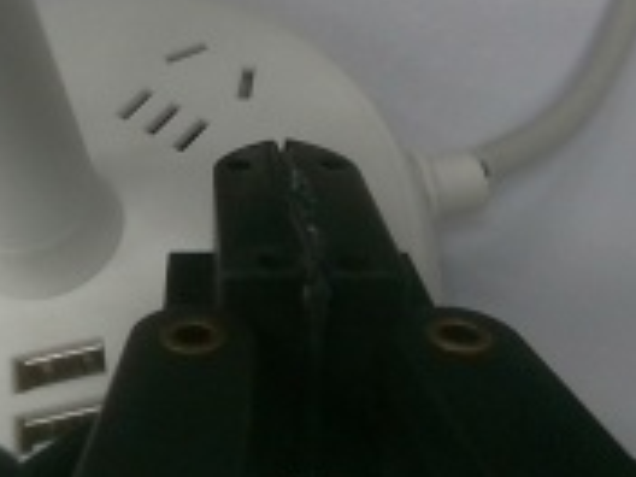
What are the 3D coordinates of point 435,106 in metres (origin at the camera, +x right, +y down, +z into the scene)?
(0.024, -0.029, 0.172)

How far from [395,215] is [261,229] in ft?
0.103

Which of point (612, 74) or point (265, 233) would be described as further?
point (612, 74)

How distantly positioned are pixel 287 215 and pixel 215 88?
5.6cm

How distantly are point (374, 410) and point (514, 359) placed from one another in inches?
0.59

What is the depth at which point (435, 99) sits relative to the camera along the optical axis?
17.3 cm

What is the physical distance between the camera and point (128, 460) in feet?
0.190

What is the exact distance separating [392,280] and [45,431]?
54 millimetres

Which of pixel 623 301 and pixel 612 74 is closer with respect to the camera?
pixel 623 301

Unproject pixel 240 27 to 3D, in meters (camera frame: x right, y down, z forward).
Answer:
(-0.015, -0.040, 0.144)

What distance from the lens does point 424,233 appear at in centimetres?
10.8

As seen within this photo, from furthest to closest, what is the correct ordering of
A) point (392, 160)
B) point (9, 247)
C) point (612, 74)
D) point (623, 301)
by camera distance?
point (612, 74)
point (623, 301)
point (392, 160)
point (9, 247)

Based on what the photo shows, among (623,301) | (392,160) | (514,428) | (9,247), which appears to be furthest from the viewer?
(623,301)

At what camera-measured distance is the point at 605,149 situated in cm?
16.5

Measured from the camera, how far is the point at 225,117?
0.132 m

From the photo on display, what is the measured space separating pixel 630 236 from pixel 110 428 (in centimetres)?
12.0

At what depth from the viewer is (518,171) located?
16.2 centimetres

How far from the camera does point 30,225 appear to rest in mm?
103

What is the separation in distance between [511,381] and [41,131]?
2.39 inches

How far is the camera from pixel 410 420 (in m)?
0.072

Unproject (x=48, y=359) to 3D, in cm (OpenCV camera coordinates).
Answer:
(-3.8, 1.7, 10.8)

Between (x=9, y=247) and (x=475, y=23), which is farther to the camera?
(x=475, y=23)

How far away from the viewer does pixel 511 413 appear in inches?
2.62
